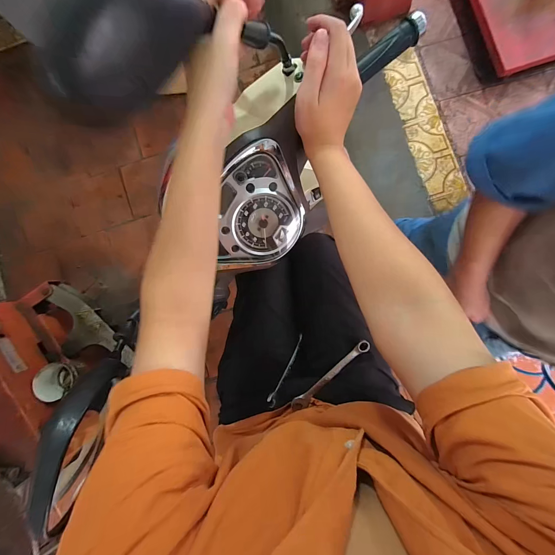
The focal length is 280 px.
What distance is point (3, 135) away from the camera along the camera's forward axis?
4.745 feet

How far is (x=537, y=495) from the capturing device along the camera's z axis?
167 millimetres

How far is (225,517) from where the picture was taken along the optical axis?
0.197 metres

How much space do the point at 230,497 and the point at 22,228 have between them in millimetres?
1938

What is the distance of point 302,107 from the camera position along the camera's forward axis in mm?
305

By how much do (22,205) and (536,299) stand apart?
209.7 cm

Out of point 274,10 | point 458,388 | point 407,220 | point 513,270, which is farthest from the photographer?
point 274,10

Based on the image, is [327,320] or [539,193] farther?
[327,320]

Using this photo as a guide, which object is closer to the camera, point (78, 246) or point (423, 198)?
point (423, 198)

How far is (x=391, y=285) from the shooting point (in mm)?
268

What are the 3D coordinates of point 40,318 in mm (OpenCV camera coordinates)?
(-952, 163, 1128)

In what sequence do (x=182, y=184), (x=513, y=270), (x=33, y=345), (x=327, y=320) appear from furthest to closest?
(x=33, y=345) → (x=327, y=320) → (x=513, y=270) → (x=182, y=184)

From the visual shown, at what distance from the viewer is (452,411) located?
0.207 meters

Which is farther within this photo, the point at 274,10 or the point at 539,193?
the point at 274,10

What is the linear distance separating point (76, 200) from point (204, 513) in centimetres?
191.3

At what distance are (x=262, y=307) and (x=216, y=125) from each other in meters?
0.344

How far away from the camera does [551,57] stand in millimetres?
1307

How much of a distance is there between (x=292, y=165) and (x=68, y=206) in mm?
1772

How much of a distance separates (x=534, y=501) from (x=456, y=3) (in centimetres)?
218.6

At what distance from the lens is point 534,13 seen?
1.334m

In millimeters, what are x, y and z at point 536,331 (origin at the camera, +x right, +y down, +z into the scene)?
(380, 77, 408)

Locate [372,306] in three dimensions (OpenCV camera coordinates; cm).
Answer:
(9.8, 2.9, 28.5)

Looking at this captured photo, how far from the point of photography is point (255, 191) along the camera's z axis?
387 mm
